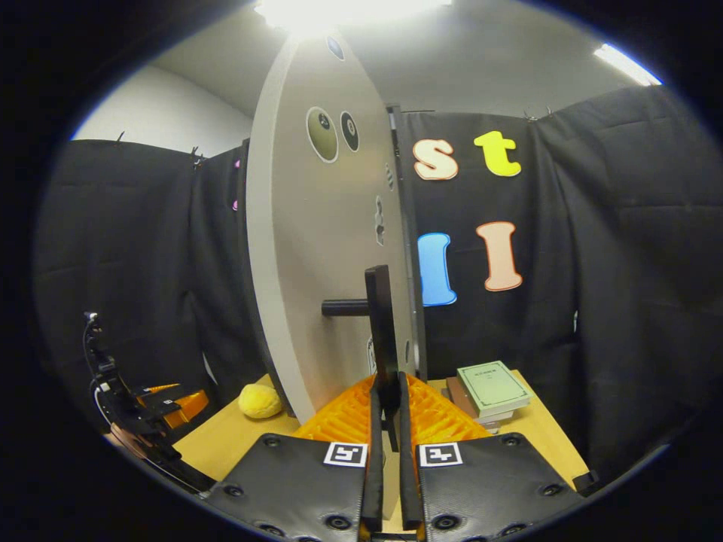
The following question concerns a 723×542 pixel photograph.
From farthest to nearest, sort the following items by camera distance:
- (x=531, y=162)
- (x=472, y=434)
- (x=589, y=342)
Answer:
1. (x=531, y=162)
2. (x=589, y=342)
3. (x=472, y=434)

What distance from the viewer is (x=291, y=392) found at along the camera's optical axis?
3.77 inches

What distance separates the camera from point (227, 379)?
97.1 cm

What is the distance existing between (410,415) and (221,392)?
1383 mm

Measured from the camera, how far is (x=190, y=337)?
0.925m

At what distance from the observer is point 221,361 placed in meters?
0.962

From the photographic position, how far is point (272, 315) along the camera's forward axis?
93 mm

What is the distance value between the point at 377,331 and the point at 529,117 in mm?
1442

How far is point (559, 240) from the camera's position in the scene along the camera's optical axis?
0.714 metres

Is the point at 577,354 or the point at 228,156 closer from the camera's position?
the point at 577,354

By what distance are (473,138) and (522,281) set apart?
75.1cm

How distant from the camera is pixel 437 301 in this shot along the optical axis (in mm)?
878

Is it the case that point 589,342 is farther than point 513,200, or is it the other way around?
point 513,200

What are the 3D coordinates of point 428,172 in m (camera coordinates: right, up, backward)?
(0.264, 0.462, -0.878)

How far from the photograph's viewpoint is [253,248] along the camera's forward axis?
0.300 feet

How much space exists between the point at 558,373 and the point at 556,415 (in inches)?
9.71

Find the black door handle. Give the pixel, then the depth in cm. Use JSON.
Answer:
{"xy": [381, 331], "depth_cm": 10.6}

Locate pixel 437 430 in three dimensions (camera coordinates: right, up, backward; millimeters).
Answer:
(28, -71, -71)
